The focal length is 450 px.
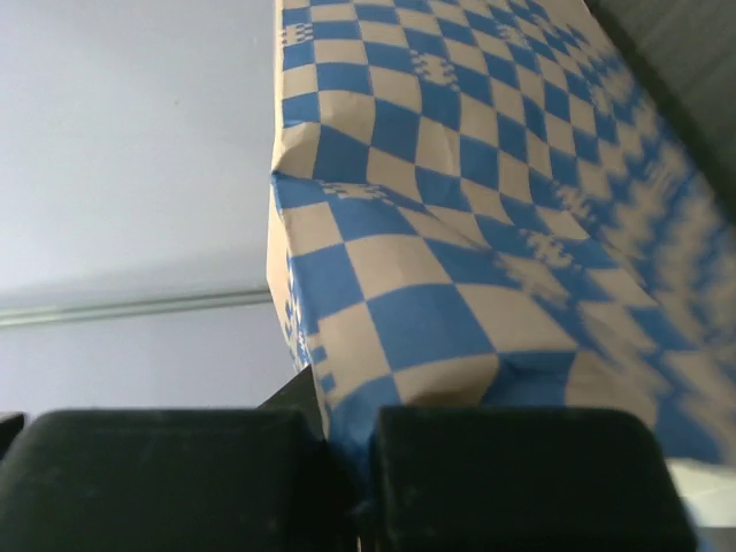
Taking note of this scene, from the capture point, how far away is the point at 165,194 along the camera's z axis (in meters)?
0.61

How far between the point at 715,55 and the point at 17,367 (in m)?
0.98

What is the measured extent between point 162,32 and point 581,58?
0.36m

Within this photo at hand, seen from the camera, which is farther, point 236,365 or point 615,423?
point 236,365

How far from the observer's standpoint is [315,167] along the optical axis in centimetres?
12.4

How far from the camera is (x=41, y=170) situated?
0.53m

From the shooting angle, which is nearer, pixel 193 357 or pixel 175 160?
pixel 175 160

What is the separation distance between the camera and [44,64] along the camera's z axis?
412 millimetres

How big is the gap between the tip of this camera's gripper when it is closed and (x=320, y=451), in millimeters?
104

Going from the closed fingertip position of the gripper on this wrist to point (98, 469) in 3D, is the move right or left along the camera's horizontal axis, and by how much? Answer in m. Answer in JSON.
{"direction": "left", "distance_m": 0.017}

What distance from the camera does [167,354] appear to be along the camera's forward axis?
2.751ft

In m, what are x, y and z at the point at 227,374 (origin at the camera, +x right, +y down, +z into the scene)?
(-0.253, 0.175, 0.847)

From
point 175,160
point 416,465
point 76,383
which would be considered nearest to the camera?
point 416,465

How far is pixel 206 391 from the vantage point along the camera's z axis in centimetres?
82.5

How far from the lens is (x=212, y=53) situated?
1.417ft

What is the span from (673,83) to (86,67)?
46.9 centimetres

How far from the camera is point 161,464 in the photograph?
3.2cm

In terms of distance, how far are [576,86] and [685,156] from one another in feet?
0.20

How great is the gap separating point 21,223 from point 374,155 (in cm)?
66.1

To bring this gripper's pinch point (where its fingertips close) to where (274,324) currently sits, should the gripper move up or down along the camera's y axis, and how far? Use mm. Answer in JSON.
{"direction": "down", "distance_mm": 70}

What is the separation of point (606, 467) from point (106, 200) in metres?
0.68

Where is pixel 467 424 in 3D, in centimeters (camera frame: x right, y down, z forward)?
(0.8, 1.1, 3.4)

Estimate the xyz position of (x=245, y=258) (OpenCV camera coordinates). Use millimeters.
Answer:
(-206, -41, 800)

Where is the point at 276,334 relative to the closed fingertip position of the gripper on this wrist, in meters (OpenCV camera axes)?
(-0.167, 0.087, 0.751)

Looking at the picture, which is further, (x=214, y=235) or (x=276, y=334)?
(x=276, y=334)

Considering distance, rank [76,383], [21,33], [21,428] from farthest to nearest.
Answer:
[76,383]
[21,33]
[21,428]

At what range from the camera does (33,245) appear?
0.65 metres
